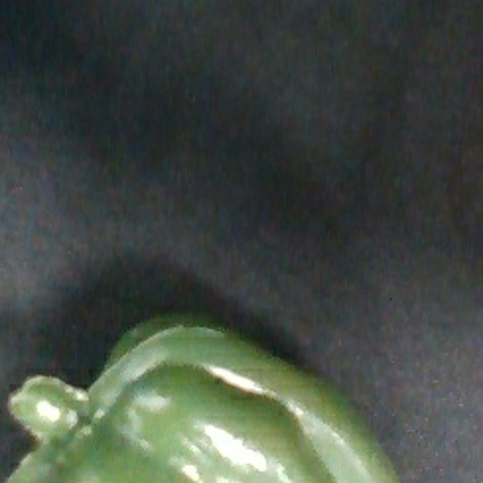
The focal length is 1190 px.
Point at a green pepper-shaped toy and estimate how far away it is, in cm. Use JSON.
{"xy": [202, 450], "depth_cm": 17.1}
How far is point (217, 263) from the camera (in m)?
0.210
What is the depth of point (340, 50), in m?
0.209
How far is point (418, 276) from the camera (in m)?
0.209
